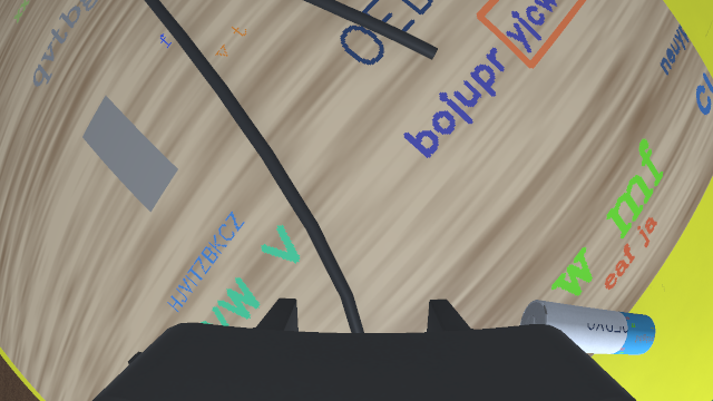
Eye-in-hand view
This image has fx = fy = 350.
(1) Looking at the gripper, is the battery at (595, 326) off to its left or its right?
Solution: Right for the battery at (595, 326).
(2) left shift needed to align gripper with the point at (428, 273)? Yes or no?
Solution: No
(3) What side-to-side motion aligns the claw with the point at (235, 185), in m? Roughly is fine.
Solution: Estimate: 0.04 m left.
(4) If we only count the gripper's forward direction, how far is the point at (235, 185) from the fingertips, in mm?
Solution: The point at (235, 185) is 7 mm ahead.
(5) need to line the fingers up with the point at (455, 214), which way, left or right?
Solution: Looks like right.
